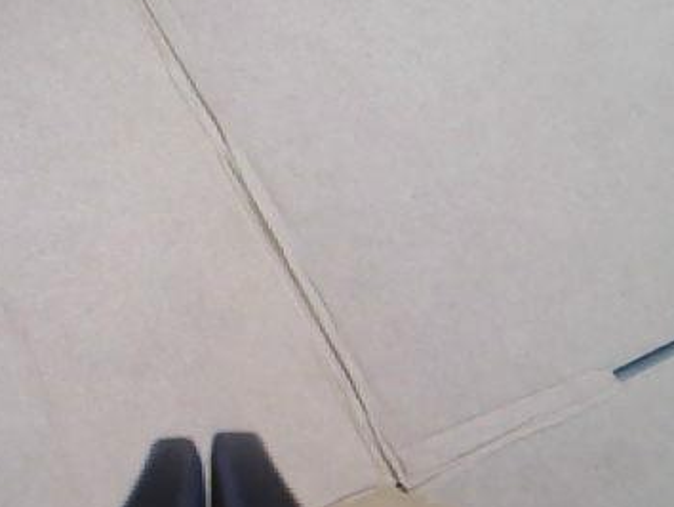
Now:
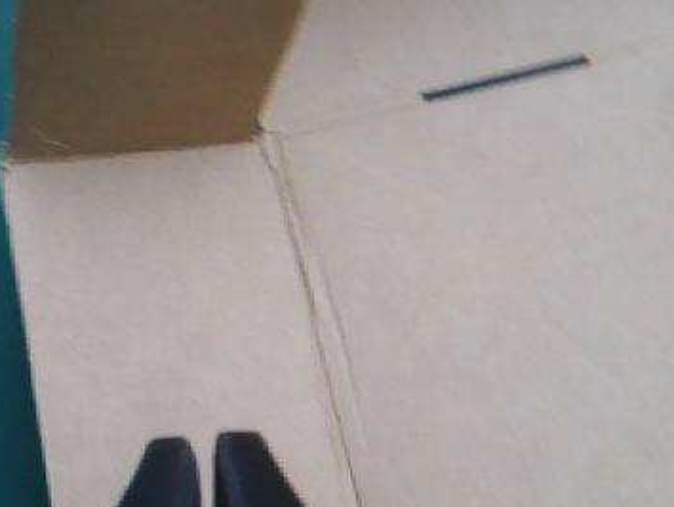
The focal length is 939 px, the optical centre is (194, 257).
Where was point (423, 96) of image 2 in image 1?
out of view
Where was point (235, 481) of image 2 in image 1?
on the gripper
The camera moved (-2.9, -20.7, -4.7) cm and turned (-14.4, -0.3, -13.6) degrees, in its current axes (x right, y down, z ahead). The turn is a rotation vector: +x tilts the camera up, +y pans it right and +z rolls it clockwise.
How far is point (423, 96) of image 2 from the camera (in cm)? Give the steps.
In image 1: out of view, so can't triangulate
Estimated depth ≈ 33.2 cm
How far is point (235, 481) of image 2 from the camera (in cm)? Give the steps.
In image 1: it moves with the camera, so can't triangulate
Estimated depth ≈ 10.1 cm
